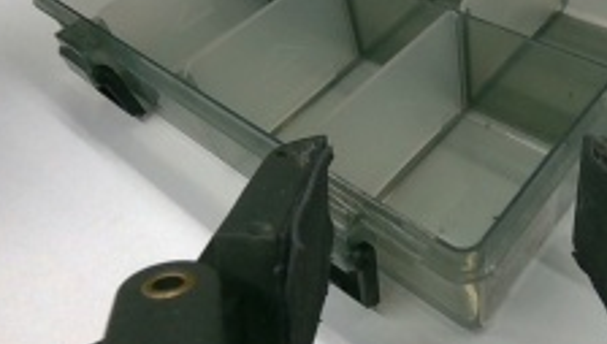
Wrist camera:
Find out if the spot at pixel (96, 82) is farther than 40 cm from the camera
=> No
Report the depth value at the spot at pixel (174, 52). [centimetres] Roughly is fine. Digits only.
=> 22
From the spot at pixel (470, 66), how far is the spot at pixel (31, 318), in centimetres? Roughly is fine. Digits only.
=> 15
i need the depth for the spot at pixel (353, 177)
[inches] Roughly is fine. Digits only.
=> 6
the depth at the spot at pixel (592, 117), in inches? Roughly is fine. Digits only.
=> 4
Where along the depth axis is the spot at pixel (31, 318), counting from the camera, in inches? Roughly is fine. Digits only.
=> 7
